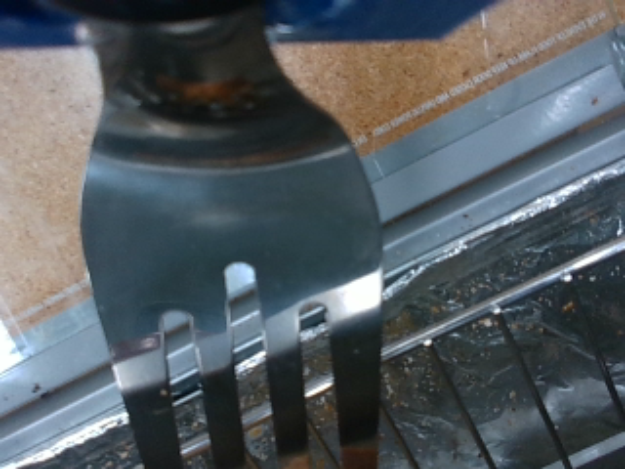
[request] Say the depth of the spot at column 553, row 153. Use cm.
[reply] 18.9
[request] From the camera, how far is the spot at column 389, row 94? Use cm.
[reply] 25.5
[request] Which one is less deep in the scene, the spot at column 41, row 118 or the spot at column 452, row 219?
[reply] spot at column 452, row 219
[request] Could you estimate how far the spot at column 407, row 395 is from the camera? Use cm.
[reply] 23.0
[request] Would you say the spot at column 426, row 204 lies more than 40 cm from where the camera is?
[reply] no
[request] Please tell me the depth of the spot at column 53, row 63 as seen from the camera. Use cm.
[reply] 25.0
